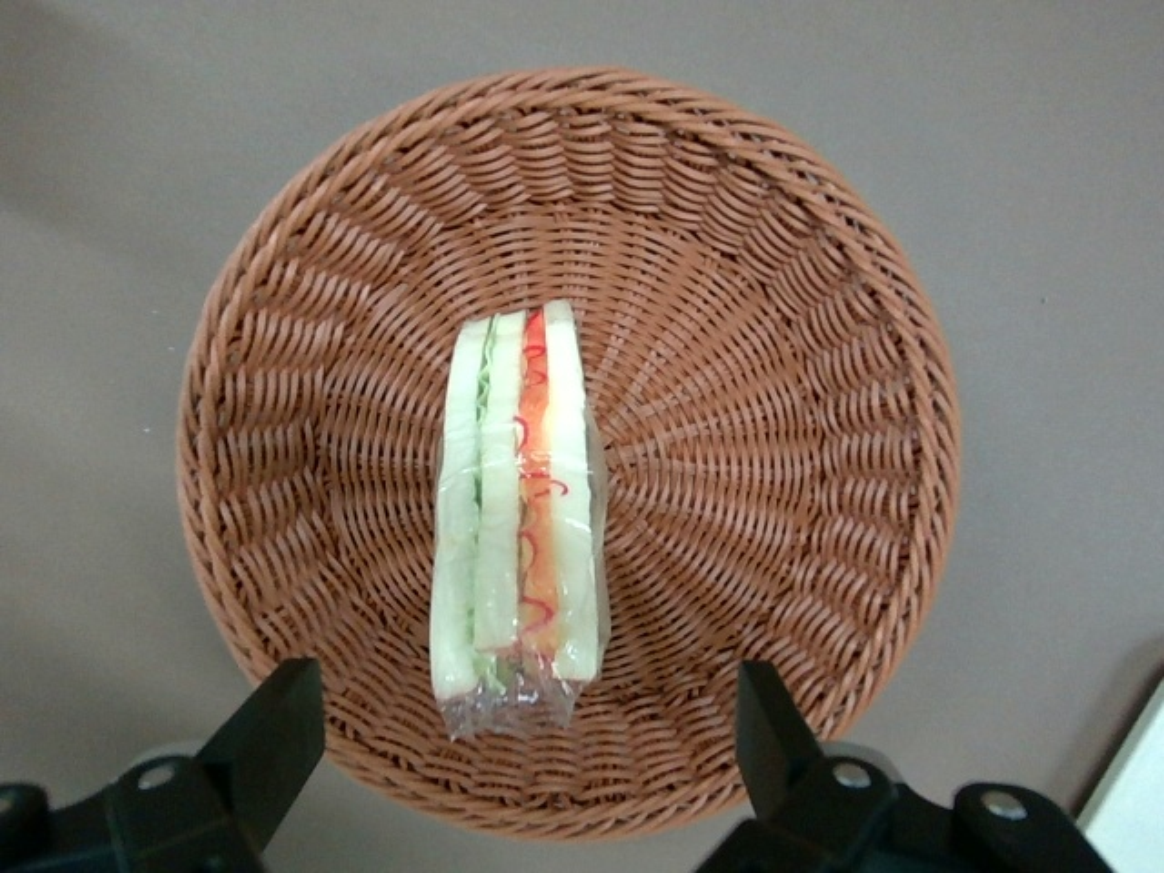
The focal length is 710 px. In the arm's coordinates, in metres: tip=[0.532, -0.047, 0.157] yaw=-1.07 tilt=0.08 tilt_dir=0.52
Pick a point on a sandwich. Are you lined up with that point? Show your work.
Sandwich: pixel (519, 519)
Going straight down, the gripper lands at: (543, 619)
Gap right in the picture ≈ -0.009 m
Gap up in the picture ≈ 0.025 m
Picture right, in the arm's axes = (cos(yaw), sin(yaw)) = (cos(-1.07), sin(-1.07)) = (0.480, -0.877)
Picture up, in the arm's axes = (-sin(yaw), cos(yaw)) = (0.877, 0.480)
Move = gap right · picture right + gap up · picture up = -0.009 · (0.480, -0.877) + 0.025 · (0.877, 0.480) = (0.018, 0.020) m
New position = tip + move = (0.532, -0.047) + (0.018, 0.020) = (0.550, -0.027) m
Distance to move = √(0.018² + 0.020²) = 0.027 m
Lined up (within 0.02 m)? 0.027 ≥ 0.02, so no
